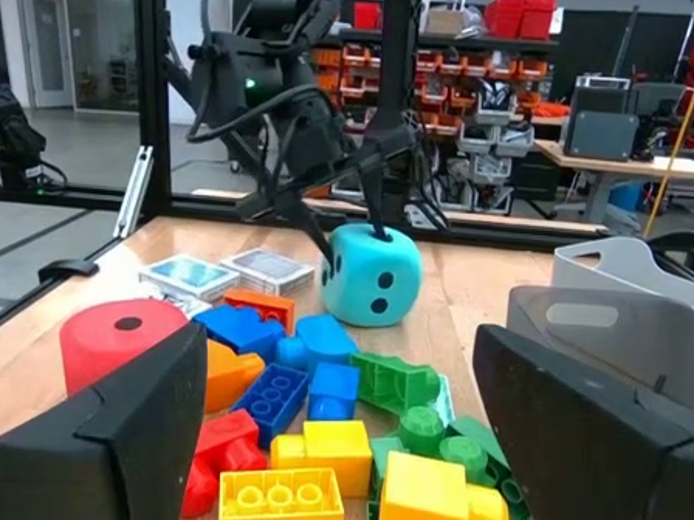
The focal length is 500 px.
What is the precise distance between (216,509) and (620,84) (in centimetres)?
246.0

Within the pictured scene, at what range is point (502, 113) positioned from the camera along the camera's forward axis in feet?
7.181

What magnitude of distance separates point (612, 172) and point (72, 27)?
16.298 feet

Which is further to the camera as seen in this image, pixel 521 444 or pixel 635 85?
pixel 635 85

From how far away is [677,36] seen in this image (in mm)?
4669

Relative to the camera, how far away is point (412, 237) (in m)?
0.765

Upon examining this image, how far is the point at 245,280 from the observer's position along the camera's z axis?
553mm

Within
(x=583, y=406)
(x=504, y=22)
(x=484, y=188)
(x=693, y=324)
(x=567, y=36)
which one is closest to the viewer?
(x=583, y=406)

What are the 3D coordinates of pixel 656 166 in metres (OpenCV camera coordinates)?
(1.256, -0.384, 2.171)

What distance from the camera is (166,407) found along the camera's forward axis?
0.250 feet

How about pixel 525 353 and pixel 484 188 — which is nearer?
pixel 525 353

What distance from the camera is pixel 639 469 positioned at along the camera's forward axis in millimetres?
66

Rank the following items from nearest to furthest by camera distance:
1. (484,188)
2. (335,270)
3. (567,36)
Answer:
(335,270) < (484,188) < (567,36)

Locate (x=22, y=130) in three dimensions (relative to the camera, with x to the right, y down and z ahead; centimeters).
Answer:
(-50.0, -19.9, 72.1)

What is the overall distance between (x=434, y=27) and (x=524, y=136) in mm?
605

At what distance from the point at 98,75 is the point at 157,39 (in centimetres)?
499.3

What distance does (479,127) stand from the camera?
2253 mm

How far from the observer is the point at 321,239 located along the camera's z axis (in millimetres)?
494

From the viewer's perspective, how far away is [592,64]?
15.679 ft

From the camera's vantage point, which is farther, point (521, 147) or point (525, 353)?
point (521, 147)

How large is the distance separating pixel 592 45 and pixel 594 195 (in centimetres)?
289.3

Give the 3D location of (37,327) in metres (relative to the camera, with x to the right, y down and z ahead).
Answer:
(-0.282, 0.061, 0.429)
